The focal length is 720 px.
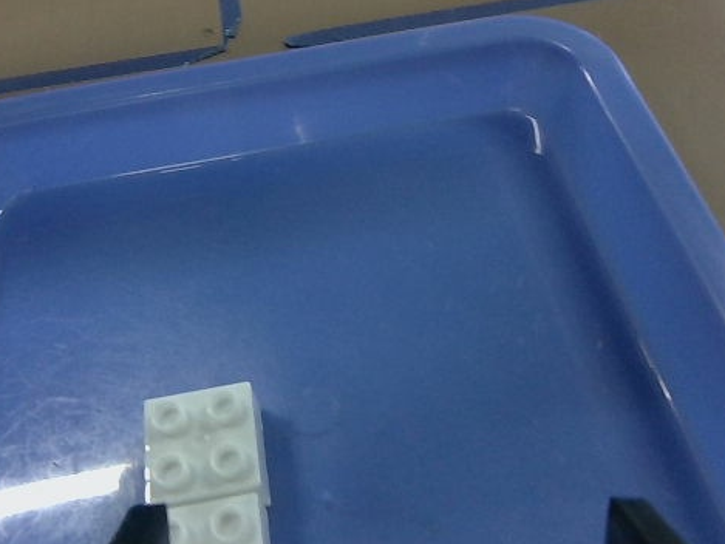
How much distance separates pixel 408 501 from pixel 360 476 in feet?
0.052

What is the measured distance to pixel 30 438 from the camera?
0.743ft

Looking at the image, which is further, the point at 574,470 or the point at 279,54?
the point at 279,54

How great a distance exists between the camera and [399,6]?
34.2cm

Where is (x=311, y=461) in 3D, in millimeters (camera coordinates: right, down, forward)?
(-16, 58, 220)

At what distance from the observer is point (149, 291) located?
10.08 inches

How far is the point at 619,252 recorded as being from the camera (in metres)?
0.252

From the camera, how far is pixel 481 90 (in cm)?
29.0

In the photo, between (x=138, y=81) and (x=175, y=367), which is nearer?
(x=175, y=367)

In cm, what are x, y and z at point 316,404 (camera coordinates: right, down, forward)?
(-1.5, 4.2, 23.1)

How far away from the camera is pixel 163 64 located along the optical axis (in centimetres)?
32.6

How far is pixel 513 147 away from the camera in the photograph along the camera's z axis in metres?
0.287

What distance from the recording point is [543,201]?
272 mm

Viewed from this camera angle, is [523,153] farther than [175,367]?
Yes

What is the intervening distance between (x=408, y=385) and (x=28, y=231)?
158mm

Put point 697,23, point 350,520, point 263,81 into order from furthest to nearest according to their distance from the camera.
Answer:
point 697,23 → point 263,81 → point 350,520

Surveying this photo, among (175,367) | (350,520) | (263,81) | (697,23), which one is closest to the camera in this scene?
(350,520)

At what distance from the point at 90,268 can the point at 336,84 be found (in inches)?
4.57

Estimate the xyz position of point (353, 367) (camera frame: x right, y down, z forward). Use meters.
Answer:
(-0.003, 0.031, 0.237)

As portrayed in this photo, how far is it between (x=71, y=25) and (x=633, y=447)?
0.309 metres

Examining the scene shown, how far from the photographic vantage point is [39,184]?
0.280 m

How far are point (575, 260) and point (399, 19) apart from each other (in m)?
0.150

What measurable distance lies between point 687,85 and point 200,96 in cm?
20.0
